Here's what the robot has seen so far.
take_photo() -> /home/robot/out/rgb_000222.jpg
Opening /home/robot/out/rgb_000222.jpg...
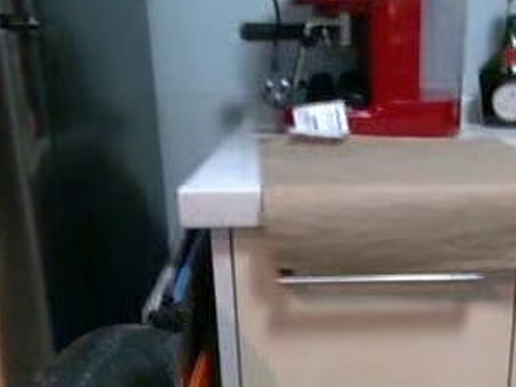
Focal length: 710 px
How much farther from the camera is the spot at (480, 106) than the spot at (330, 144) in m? 0.258 m
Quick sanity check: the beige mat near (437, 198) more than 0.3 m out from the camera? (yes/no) yes
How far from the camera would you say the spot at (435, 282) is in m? 0.674 m
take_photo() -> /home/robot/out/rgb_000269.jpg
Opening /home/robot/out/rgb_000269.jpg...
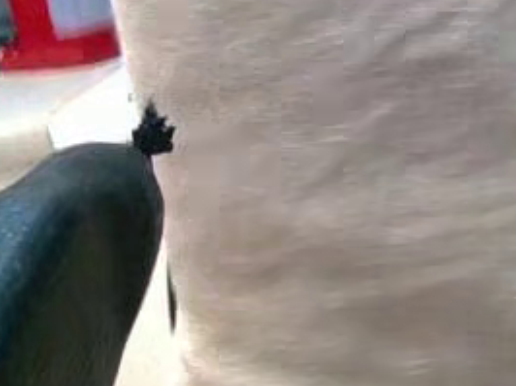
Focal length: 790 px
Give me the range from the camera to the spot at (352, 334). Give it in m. 0.313 m
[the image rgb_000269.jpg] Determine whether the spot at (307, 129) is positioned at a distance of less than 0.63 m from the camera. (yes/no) yes
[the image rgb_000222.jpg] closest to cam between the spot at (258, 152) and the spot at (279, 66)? the spot at (258, 152)
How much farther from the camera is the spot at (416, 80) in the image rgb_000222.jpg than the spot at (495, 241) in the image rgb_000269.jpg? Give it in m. 0.669 m
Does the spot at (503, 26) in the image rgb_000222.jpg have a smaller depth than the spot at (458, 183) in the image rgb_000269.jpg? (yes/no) no
